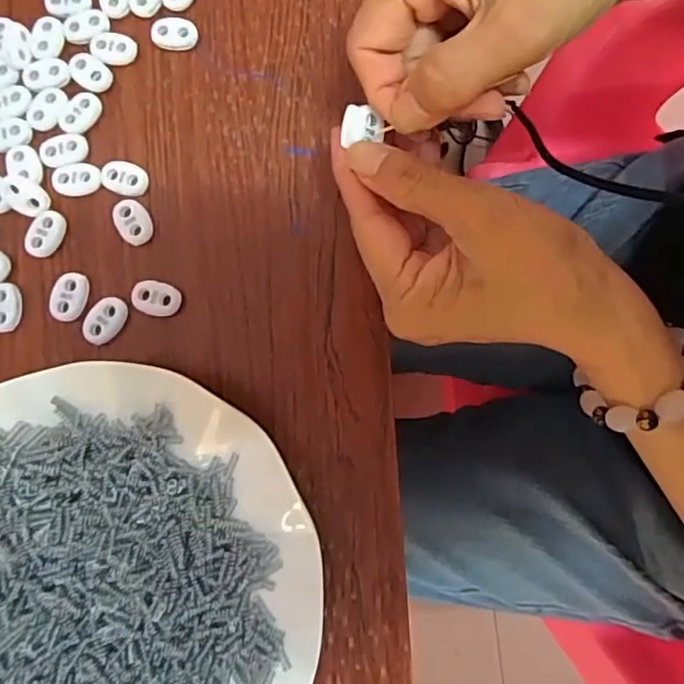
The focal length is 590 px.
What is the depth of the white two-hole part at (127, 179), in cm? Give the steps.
Endpoints: (100, 179), (149, 179)
Physical size ~ 2.3 cm
Size in pixels = 149 - 100 = 49 px
Distance from the camera = focal length * physical size / size in pixels = 590 * 2.3 / 49 = 27.7 cm
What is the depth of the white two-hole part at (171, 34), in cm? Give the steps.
Endpoints: (150, 34), (198, 34)
Physical size ~ 2.4 cm
Size in pixels = 198 - 150 = 48 px
Distance from the camera = focal length * physical size / size in pixels = 590 * 2.4 / 48 = 29.5 cm
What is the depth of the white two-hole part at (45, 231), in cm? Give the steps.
Endpoints: (46, 210), (46, 258)
Physical size ~ 2.3 cm
Size in pixels = 258 - 210 = 48 px
Distance from the camera = focal length * physical size / size in pixels = 590 * 2.3 / 48 = 28.3 cm
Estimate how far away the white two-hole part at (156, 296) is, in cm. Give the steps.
Endpoints: (130, 299), (182, 299)
Physical size ~ 2.4 cm
Size in pixels = 182 - 130 = 52 px
Distance from the camera = focal length * physical size / size in pixels = 590 * 2.4 / 52 = 27.2 cm
